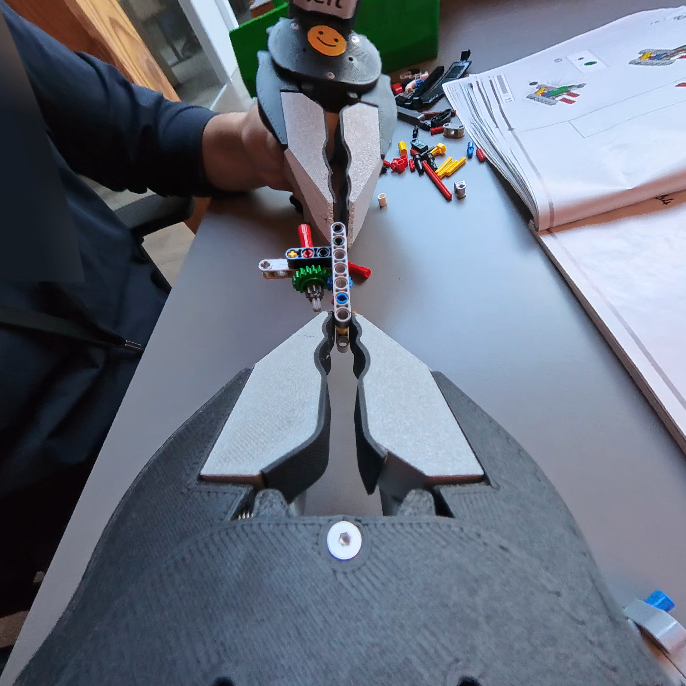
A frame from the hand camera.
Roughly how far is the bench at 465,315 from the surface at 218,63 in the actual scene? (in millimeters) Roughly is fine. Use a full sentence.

As the crow flies, the bench at 465,315 to the surface at 218,63 is 5152 mm.

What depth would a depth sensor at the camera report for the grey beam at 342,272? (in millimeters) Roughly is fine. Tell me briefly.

The grey beam at 342,272 sits 138 mm from the camera.

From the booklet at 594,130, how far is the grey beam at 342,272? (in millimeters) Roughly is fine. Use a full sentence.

Taking depth into account, the booklet at 594,130 and the grey beam at 342,272 are 235 mm apart.

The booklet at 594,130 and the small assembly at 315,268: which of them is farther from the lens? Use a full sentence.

Comparing how far the booklet at 594,130 and the small assembly at 315,268 are from the camera, the farther is the booklet.

